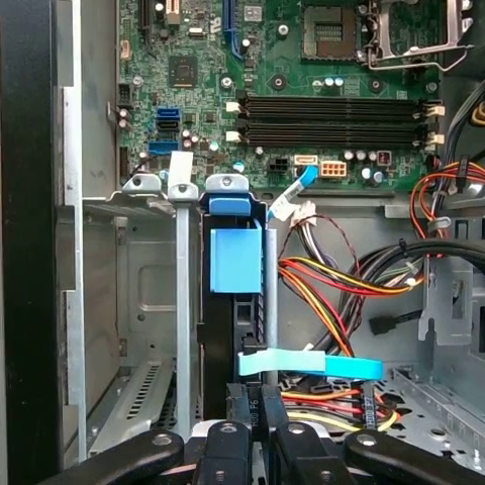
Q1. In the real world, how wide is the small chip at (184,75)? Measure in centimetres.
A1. 2 centimetres

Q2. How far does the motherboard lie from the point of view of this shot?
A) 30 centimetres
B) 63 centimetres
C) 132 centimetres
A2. A) 30 centimetres

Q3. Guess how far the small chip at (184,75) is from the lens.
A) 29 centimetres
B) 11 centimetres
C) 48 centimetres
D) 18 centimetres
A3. A) 29 centimetres

